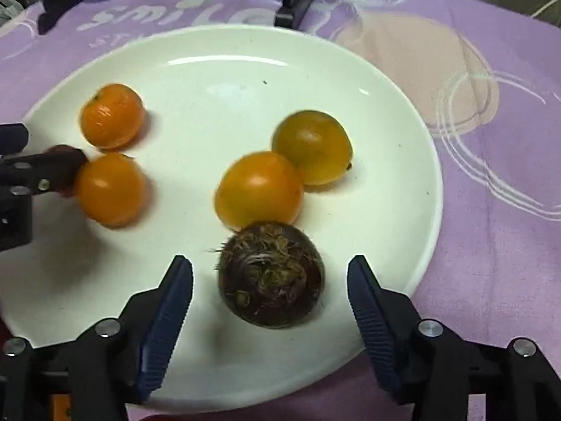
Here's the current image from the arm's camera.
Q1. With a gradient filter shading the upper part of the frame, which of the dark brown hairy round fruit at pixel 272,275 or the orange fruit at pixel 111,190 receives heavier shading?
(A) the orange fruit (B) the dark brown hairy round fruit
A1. (A)

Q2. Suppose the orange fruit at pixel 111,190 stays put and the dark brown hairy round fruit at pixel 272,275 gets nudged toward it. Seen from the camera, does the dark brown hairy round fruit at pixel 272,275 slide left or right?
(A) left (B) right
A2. (A)

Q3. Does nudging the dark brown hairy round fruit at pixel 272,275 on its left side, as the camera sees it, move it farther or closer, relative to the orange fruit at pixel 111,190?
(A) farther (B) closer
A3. (A)

